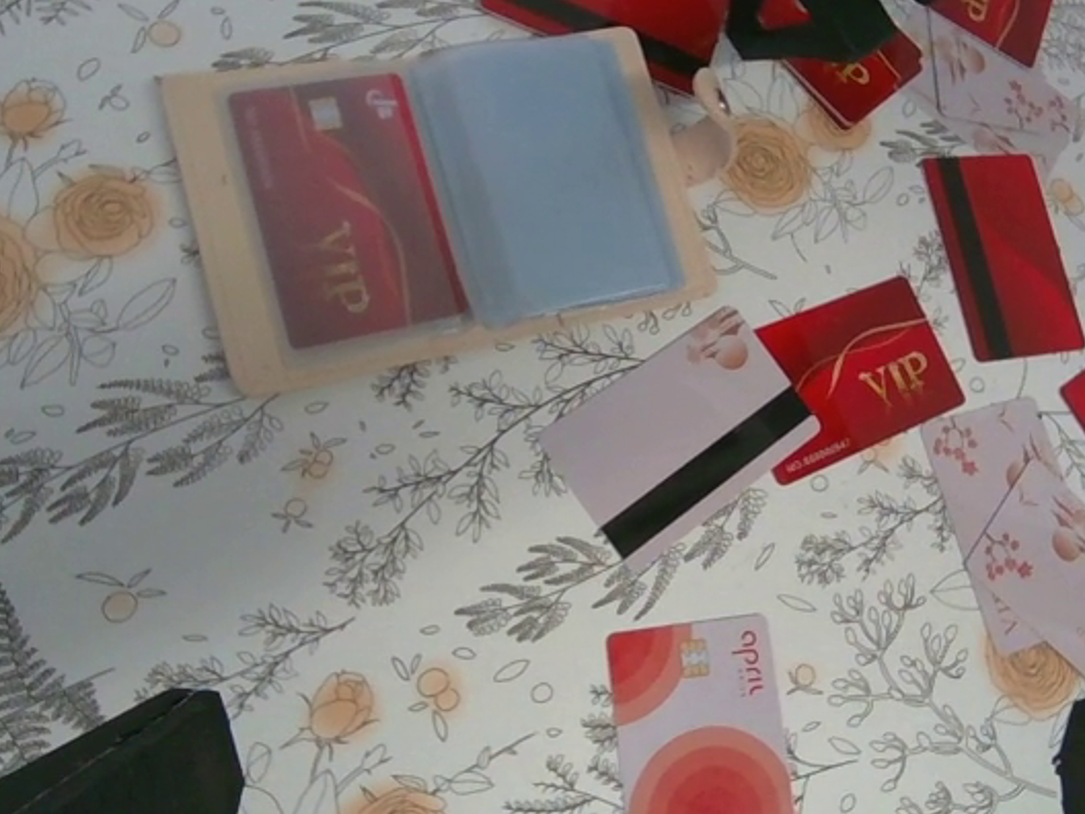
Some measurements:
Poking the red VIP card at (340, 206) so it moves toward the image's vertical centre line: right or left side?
left

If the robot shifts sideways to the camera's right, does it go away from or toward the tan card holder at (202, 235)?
away from

